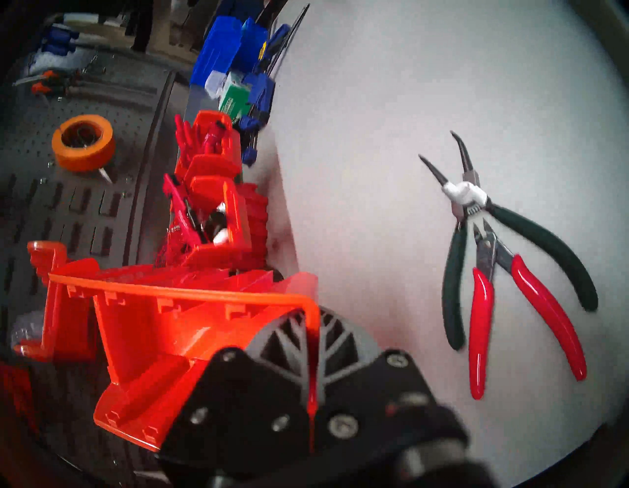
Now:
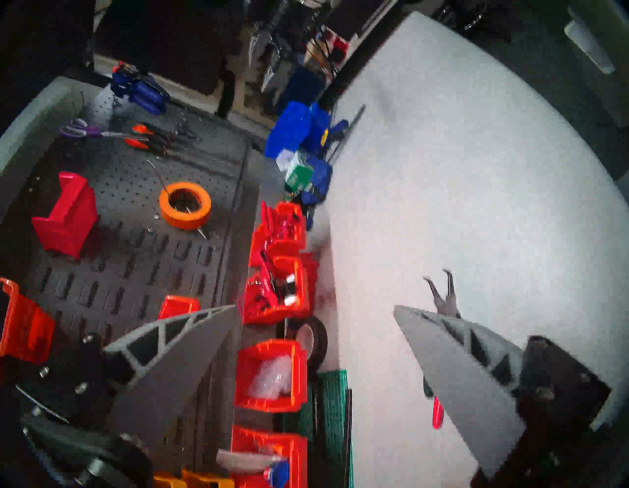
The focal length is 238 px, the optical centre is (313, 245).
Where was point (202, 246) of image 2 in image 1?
[105, 193]
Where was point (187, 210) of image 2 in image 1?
[84, 146]
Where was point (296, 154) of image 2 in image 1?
[229, 75]
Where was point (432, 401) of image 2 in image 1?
[464, 356]
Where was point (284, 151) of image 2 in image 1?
[214, 74]
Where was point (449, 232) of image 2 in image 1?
[446, 91]
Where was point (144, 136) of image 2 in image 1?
[48, 79]
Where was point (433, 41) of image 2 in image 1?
out of view
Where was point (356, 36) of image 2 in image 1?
out of view
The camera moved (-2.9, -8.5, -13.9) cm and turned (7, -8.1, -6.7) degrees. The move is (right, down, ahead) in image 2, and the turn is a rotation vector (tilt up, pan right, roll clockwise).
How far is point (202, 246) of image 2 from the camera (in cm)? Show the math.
Same point in image 1: (105, 193)
Lens distortion: too large to triangulate
Depth by eye ≈ 56.1 cm
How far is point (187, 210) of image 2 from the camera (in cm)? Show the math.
Same point in image 1: (84, 146)
Lens distortion: too large to triangulate
Depth by eye ≈ 55.1 cm
